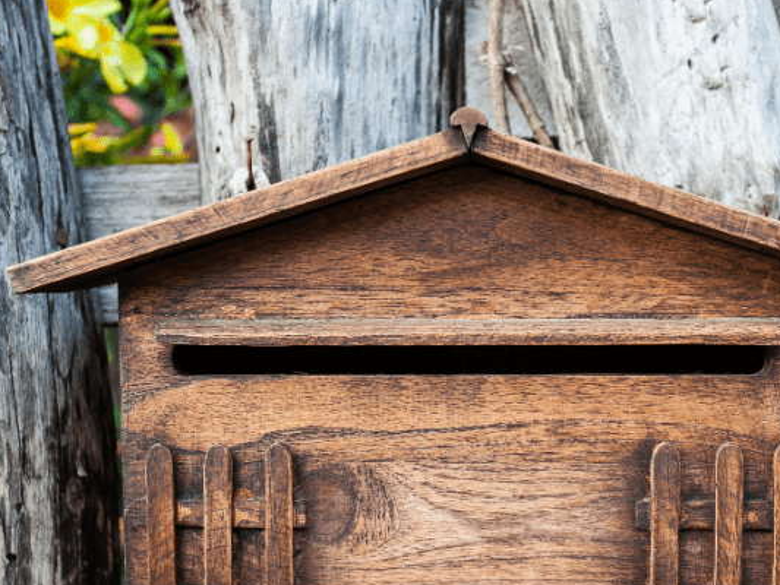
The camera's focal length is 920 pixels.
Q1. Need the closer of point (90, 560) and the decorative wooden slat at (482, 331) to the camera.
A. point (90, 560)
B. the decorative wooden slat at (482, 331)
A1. B

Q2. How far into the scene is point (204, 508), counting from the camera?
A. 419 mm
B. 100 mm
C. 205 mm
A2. A

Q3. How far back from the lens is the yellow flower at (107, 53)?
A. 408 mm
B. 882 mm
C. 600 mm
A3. C

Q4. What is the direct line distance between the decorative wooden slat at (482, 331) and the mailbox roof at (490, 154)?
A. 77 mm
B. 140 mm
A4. A

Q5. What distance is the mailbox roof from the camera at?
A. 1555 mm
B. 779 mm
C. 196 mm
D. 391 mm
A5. D

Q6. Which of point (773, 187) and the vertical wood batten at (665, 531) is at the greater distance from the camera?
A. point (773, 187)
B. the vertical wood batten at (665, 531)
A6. A

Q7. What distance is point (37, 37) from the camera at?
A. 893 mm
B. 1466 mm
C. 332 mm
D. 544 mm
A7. D

